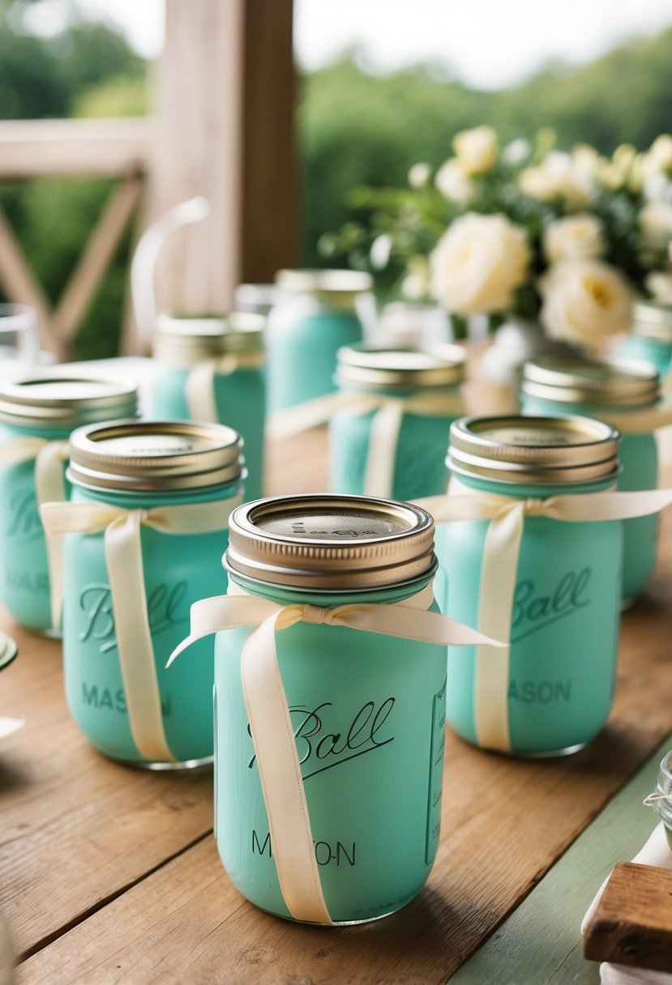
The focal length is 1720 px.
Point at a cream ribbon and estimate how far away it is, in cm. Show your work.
Pixel: (278, 710)
Opposite edges: (289, 911), (319, 607)
Span in the image = sqrt((319 - 289)^2 + (911 - 607)^2) = 305 px
Physical span: about 10.3 cm
Distance from the camera = focal length * physical span / span in the image = 1720 * 10.3 / 305 = 58.1 cm
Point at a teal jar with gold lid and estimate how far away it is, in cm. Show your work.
Pixel: (621, 411)
Opposite edges: (581, 360), (652, 570)
Span in the image = sqrt((652 - 581)^2 + (570 - 360)^2) = 222 px
Physical span: about 11.0 cm
Distance from the camera = focal length * physical span / span in the image = 1720 * 11.0 / 222 = 85.2 cm
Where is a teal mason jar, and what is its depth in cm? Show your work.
Pixel: (333, 702)
Opposite edges: (327, 496), (339, 921)
Span in the image = sqrt((339 - 327)^2 + (921 - 496)^2) = 425 px
Physical span: about 14.6 cm
Distance from the camera = focal length * physical span / span in the image = 1720 * 14.6 / 425 = 59.1 cm
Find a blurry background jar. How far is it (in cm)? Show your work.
Pixel: (170, 565)
Opposite edges: (135, 764), (153, 424)
Span in the image = sqrt((153 - 135)^2 + (764 - 424)^2) = 340 px
Physical span: about 13.4 cm
Distance from the camera = focal length * physical span / span in the image = 1720 * 13.4 / 340 = 67.8 cm
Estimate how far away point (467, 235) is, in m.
1.088
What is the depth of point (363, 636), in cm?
57.5
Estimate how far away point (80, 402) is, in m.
0.781
